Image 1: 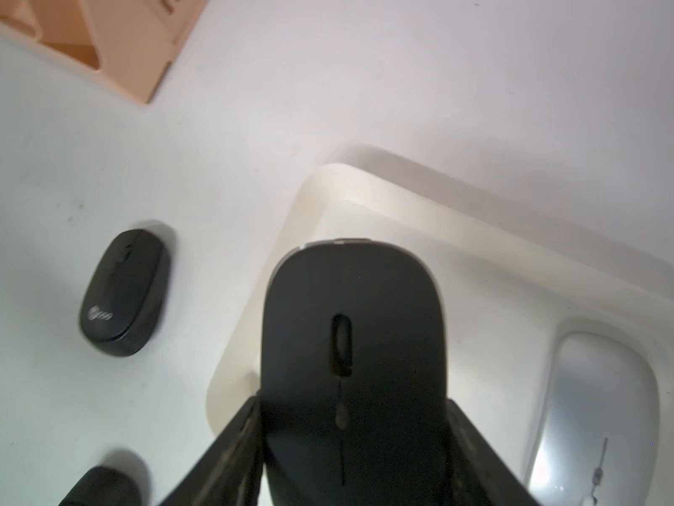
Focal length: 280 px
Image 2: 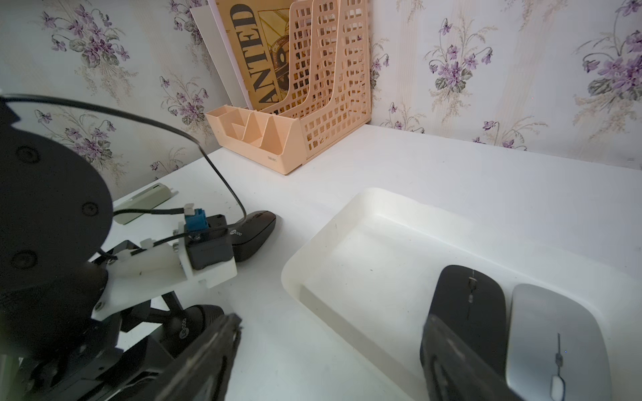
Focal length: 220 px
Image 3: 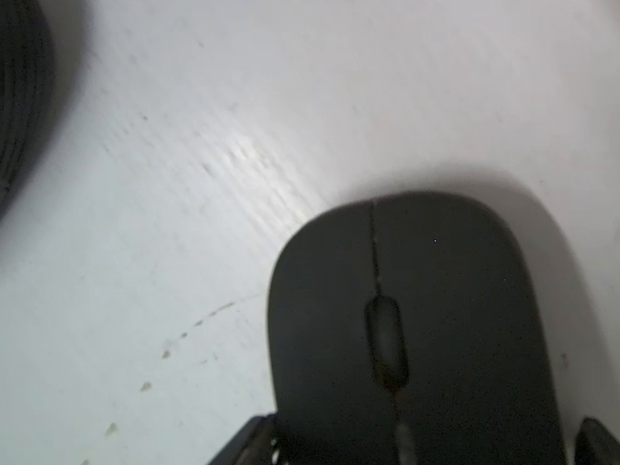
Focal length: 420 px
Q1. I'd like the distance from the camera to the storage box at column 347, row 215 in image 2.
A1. 319 millimeters.

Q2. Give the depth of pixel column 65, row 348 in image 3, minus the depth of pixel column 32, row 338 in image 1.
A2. -132 millimeters.

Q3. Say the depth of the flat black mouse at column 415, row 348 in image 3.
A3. 83 millimeters.

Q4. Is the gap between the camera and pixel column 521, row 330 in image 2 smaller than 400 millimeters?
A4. Yes.

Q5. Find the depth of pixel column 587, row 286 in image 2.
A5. 211 millimeters.

